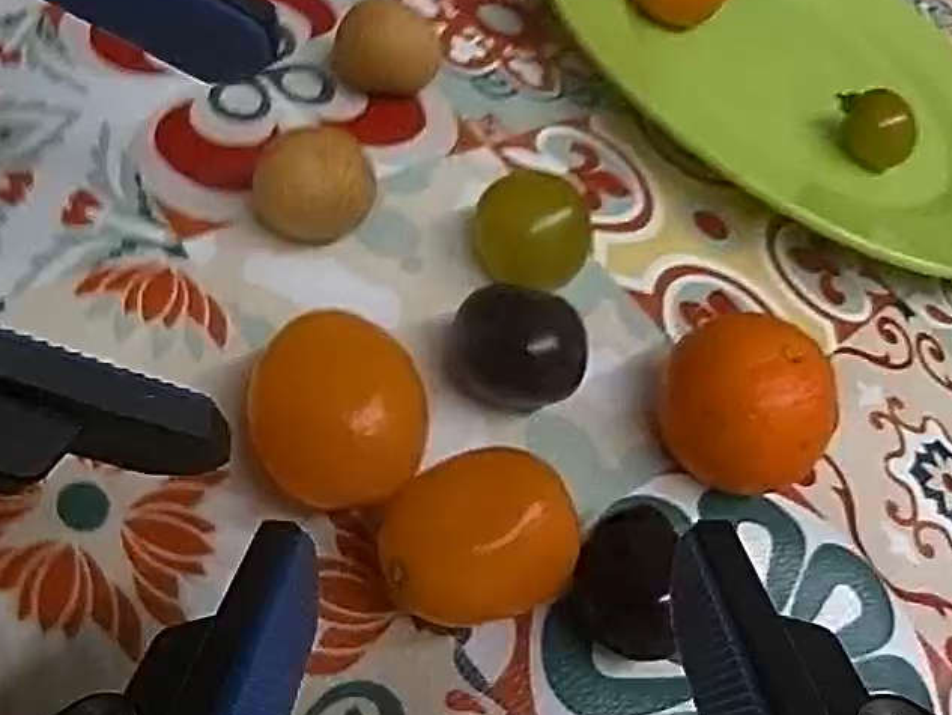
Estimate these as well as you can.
To fit around the tangerine near x=745, y=393, the fingers should spread 1.5 in.
The dark fruit near x=519, y=351 is roughly 1.1 in across.
Between the green plate and the dark fruit near x=519, y=351, the one lying at greater depth is the green plate.
